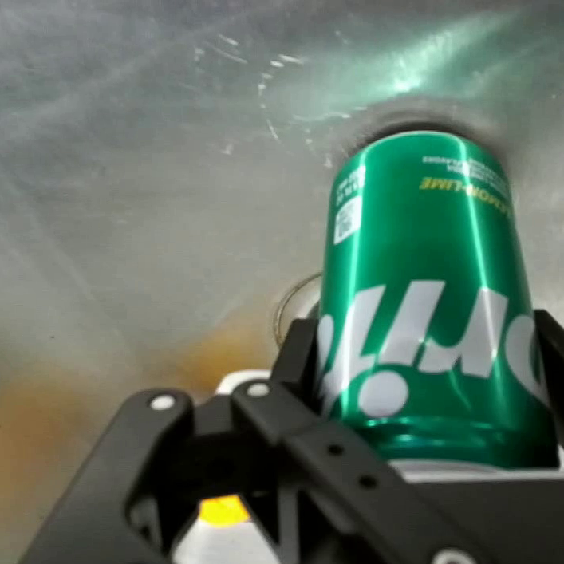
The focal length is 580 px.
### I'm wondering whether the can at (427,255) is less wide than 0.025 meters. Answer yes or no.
no

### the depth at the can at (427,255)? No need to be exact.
The camera is 5 inches from the can at (427,255).

